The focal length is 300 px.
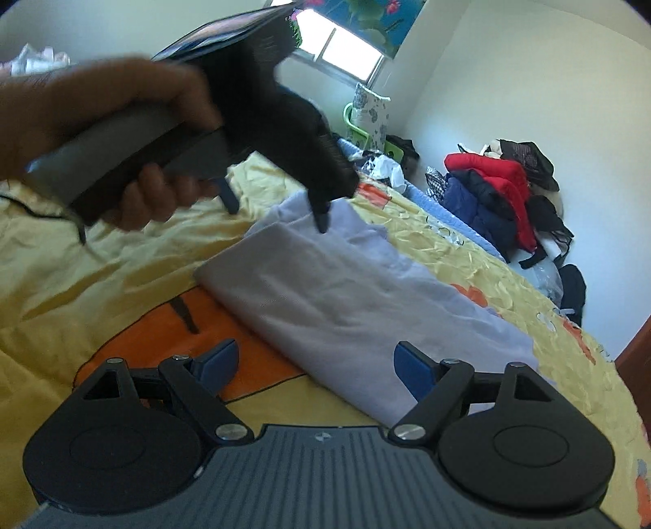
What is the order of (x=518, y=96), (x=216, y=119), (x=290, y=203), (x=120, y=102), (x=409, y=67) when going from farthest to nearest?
(x=409, y=67) → (x=518, y=96) → (x=290, y=203) → (x=216, y=119) → (x=120, y=102)

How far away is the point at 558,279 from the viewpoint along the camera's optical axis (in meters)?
1.289

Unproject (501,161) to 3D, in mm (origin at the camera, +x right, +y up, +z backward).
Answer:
(938, 577, -1300)

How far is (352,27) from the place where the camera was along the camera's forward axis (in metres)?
1.710

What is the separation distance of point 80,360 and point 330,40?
7.934 ft

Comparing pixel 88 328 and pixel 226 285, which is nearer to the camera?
pixel 88 328

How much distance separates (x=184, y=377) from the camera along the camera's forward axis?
3.01 inches

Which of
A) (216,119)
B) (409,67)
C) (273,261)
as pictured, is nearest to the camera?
(216,119)

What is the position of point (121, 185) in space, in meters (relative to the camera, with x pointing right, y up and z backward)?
(-0.099, 0.043, -0.122)

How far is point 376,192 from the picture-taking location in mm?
601

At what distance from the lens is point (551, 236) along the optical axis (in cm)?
131.8

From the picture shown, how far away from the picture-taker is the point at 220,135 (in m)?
0.164

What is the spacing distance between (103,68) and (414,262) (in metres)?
0.358

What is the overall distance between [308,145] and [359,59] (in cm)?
243.8

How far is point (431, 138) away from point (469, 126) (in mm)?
381

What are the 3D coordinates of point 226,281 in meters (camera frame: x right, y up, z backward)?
(-0.061, -0.006, -0.190)

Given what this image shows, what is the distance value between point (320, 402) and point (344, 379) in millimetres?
22

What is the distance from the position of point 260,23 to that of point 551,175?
1788mm

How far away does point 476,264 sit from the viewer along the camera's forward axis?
0.528 metres

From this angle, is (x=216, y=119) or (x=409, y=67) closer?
(x=216, y=119)

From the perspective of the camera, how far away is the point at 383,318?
0.780 ft

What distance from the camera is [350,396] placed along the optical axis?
16.2 centimetres
